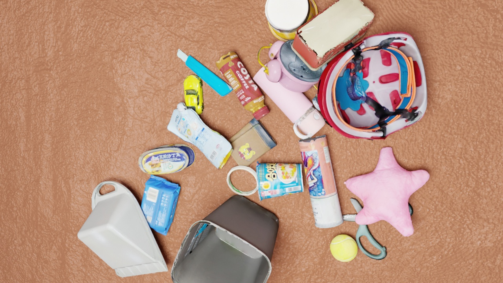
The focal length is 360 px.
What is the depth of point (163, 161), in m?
0.947
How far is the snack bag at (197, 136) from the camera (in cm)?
93.1
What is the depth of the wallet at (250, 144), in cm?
92.1
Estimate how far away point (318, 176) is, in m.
0.837
